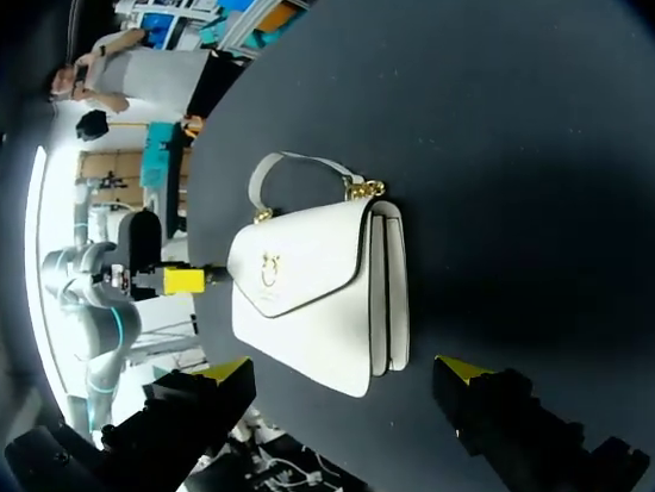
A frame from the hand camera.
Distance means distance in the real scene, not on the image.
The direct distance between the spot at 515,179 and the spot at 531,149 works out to 2.5 cm.
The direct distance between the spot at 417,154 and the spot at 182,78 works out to 172.1 cm.
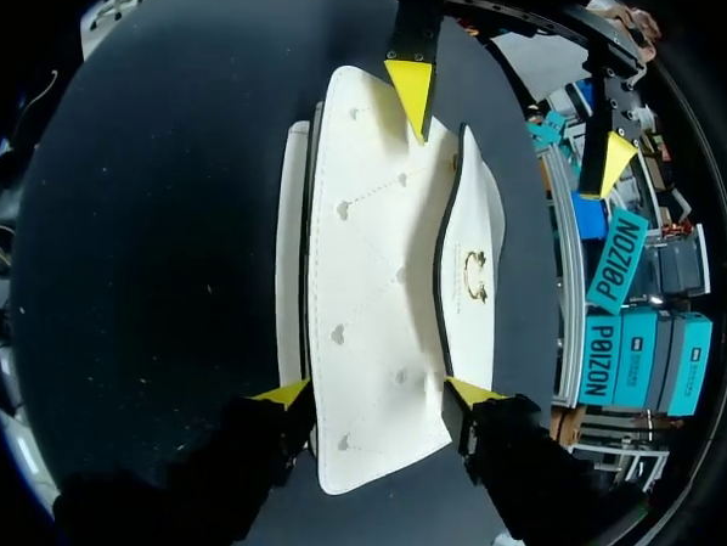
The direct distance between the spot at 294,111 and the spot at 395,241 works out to 11.4 cm.
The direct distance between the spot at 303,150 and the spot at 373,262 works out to 9.0 cm.
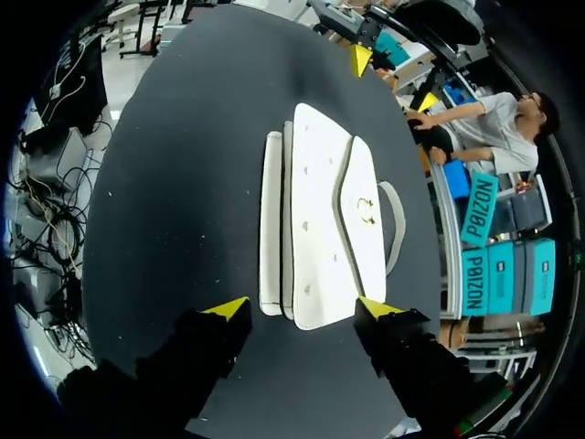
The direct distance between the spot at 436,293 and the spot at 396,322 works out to 48.9 cm.
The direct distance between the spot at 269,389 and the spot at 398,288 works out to 26.1 cm.
